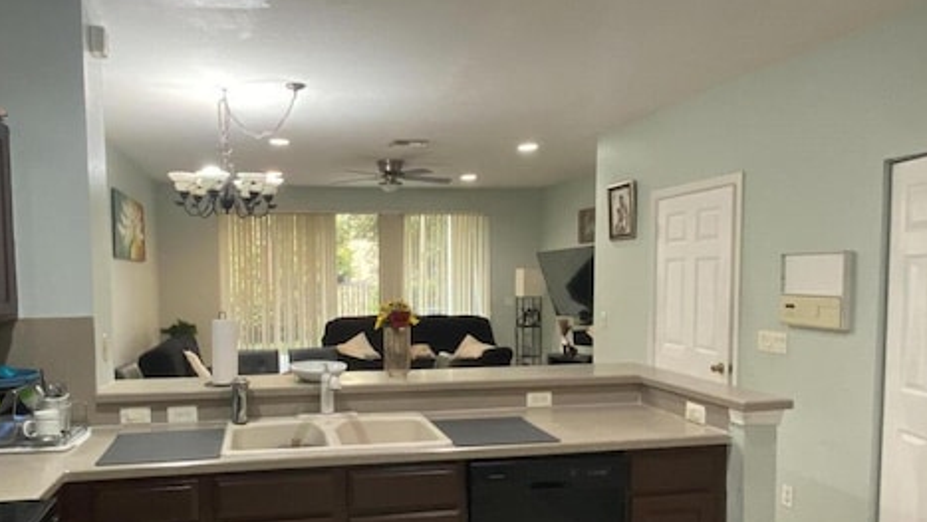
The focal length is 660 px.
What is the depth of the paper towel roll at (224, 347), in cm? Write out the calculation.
Edge pixels: (224, 318), (224, 385)
True size ≈ 27.5 cm
Size in the image = 385 - 318 = 67 px
Depth = focal length × true size / size in the image = 660 × 27.5 / 67 = 270.9 cm
